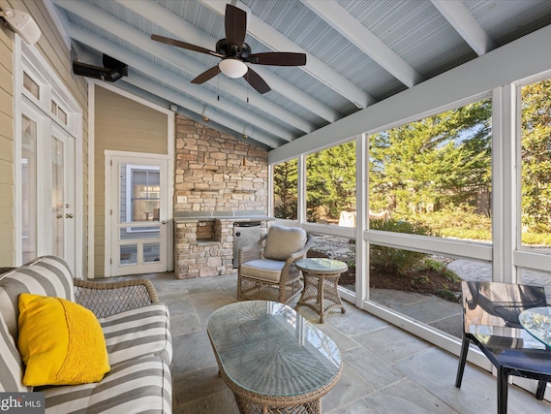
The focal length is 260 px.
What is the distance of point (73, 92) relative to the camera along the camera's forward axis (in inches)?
139

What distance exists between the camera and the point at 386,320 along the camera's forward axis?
9.24 feet

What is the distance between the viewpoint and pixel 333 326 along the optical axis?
107 inches

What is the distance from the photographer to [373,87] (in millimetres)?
2951

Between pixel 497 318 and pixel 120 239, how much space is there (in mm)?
5125

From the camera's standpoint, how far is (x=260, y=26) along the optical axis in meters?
2.45

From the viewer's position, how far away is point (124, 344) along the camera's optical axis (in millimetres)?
1541

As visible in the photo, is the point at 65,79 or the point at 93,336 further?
the point at 65,79

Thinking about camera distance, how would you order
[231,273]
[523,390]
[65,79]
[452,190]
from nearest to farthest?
[523,390] < [452,190] < [65,79] < [231,273]

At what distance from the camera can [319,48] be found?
2641 mm

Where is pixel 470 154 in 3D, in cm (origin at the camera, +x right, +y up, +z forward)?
(170, 46, 220)

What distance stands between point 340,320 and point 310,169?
2533 mm

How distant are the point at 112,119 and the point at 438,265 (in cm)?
527

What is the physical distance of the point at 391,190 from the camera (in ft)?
9.79

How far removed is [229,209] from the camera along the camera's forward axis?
5501 millimetres

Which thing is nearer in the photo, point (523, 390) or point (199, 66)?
point (523, 390)

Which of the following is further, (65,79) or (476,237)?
(65,79)

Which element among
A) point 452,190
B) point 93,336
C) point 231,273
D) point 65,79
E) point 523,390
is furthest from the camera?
point 231,273

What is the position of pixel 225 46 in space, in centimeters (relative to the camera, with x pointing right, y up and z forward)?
(-39, 126, 208)

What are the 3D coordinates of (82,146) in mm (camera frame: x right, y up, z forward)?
(-2864, 897, 4046)

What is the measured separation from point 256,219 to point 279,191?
93 centimetres

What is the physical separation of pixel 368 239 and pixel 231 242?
2.58m

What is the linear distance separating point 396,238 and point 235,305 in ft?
5.98
